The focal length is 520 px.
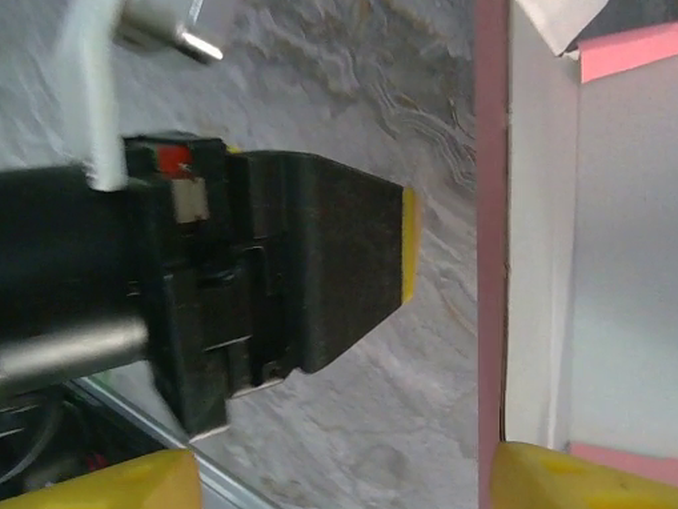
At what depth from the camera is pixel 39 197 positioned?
0.387 ft

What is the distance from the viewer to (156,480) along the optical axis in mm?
76

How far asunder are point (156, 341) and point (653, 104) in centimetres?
23.3

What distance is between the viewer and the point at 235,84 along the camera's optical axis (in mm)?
318

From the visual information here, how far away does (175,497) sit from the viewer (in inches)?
3.20

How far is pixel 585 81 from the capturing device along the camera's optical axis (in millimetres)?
243

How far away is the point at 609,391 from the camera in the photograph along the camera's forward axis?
0.845ft

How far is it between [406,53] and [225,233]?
0.189 meters

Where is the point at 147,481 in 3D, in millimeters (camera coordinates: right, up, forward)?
(-29, -34, 76)

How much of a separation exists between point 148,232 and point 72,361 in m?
0.039

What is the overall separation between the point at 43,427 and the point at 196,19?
355 millimetres

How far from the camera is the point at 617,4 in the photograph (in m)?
0.235

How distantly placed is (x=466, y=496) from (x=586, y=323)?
0.124 metres

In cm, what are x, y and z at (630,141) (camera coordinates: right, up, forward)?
(13.4, 5.2, 24.0)

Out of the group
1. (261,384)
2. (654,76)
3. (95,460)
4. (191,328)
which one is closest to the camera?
(191,328)

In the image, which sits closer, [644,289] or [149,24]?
[149,24]

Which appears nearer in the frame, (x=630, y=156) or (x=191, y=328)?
(x=191, y=328)

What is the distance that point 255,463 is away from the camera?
35.5cm

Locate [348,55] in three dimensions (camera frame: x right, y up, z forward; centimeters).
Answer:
(0.5, 10.9, 28.7)

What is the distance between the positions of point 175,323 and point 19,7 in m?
0.387

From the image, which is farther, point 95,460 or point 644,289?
point 95,460

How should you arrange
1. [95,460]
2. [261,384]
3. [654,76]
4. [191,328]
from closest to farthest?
[191,328], [261,384], [654,76], [95,460]

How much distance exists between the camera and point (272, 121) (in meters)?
0.312
